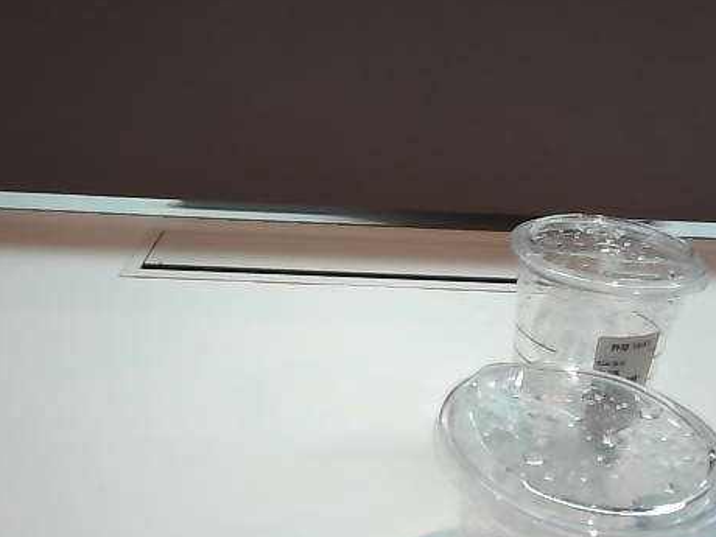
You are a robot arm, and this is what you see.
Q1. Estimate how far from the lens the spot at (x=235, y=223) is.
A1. 73.2cm.

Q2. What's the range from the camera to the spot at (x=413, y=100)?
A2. 68.0cm.

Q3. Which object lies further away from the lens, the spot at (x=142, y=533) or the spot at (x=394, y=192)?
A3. The spot at (x=394, y=192).

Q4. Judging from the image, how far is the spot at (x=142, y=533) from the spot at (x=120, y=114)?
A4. 45.7cm.

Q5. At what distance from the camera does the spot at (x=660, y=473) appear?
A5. 21.5cm.

